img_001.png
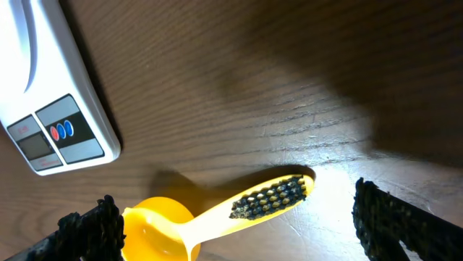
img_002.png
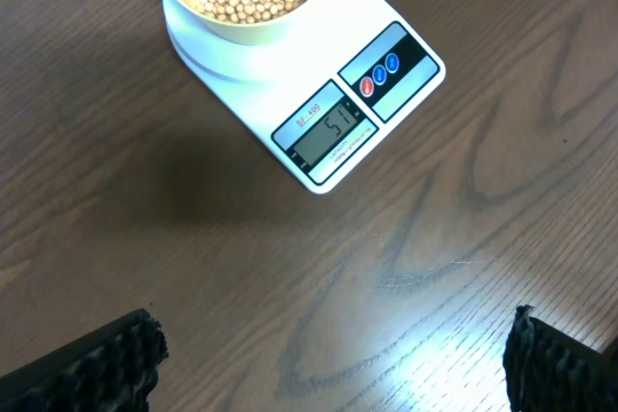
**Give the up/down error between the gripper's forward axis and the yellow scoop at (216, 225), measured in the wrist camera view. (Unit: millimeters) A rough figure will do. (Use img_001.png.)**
That's 44 millimetres down, gripper frame.

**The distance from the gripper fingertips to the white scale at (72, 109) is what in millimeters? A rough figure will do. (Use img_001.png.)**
The white scale at (72, 109) is 160 millimetres away.

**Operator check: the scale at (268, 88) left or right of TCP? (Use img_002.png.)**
Going by the photo, left.

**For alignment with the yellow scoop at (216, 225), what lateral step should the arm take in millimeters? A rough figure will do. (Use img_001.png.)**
That's 8 millimetres to the left.

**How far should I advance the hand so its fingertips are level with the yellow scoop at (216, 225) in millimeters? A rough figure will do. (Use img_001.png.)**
It's 37 millimetres.

